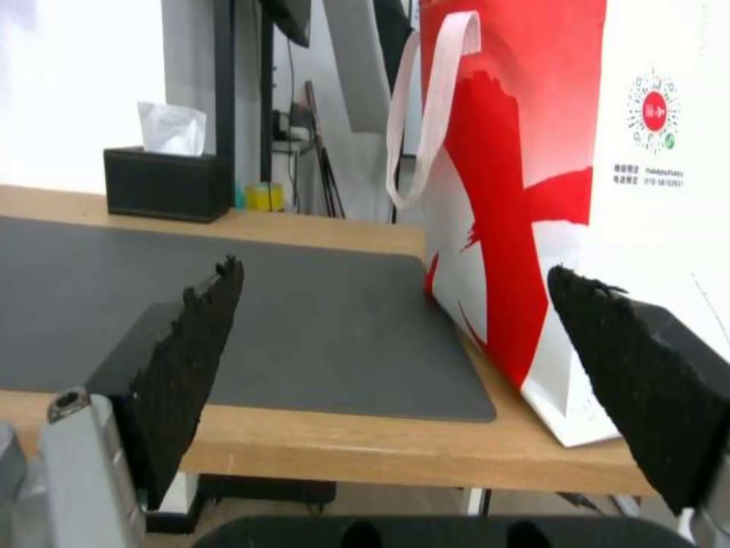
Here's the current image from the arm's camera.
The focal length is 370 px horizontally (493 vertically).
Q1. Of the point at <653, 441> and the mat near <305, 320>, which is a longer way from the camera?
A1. mat near <305, 320>

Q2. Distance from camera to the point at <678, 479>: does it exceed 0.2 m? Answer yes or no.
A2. no

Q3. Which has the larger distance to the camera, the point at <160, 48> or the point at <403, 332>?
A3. point at <160, 48>

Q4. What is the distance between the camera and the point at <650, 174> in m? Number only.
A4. 0.262

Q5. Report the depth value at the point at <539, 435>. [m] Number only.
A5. 0.296

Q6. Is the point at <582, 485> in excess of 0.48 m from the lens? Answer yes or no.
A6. no

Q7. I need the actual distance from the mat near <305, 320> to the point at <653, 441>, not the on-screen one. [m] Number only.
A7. 0.364

